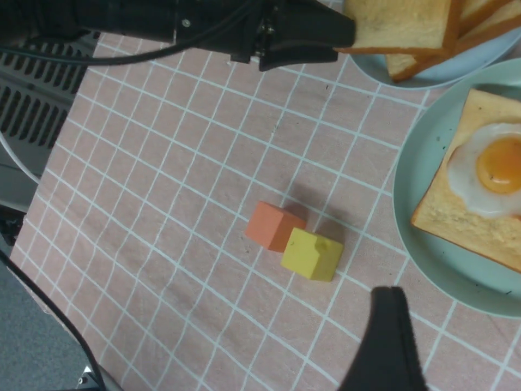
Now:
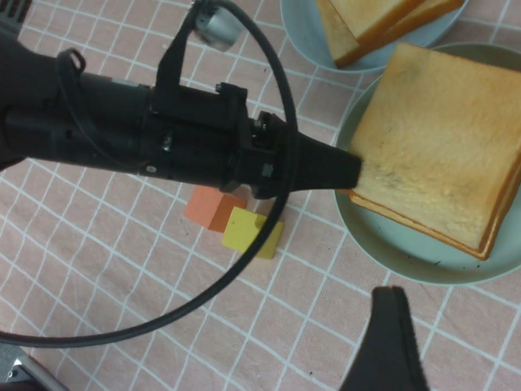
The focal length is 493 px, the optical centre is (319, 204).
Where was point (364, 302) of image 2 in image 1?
[427, 333]
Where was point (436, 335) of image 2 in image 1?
[506, 373]
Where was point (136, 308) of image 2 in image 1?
[198, 323]
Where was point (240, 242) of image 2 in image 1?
[299, 264]
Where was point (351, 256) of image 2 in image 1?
[413, 282]
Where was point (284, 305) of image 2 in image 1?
[343, 330]
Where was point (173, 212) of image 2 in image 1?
[235, 229]
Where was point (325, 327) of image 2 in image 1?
hidden
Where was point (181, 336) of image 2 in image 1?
[240, 355]
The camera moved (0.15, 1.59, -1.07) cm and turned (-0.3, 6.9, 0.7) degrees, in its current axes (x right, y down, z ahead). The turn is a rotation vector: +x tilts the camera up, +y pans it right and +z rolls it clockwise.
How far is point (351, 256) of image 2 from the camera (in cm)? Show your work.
In image 1: (413, 282)
Lens distortion: small
With the camera's turn undone = (413, 282) rotated by (0.3, -6.9, -0.7) degrees = (353, 277)
Parallax in y = 277 - 256 = 21 px
Pixels from centre = 277 - 204 = 73 px
Depth = (focal length × move down - pixels from centre × move ahead) / parallax = (493 × 1.59 - 73 × (-1.07)) / 21 = (783.87 - (-78.11)) / 21 = 861.98 / 21 = 41.0 cm
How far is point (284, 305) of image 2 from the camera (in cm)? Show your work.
In image 1: (343, 330)
Lens distortion: small
With the camera's turn undone = (343, 330) rotated by (0.3, -6.9, -0.7) degrees = (285, 327)
Parallax in y = 327 - 305 = 22 px
Pixels from centre = 327 - 204 = 123 px
Depth = (focal length × move down - pixels from centre × move ahead) / parallax = (493 × 1.59 - 123 × (-1.07)) / 22 = (783.87 - (-131.61)) / 22 = 915.48 / 22 = 41.6 cm
